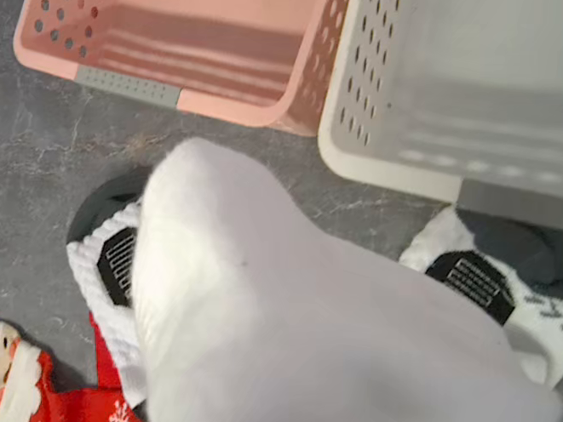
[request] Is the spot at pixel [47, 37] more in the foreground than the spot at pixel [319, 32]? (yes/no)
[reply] no
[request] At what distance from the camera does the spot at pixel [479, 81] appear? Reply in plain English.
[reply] Its depth is about 338 mm.
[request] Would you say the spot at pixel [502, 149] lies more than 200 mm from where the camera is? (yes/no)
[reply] yes
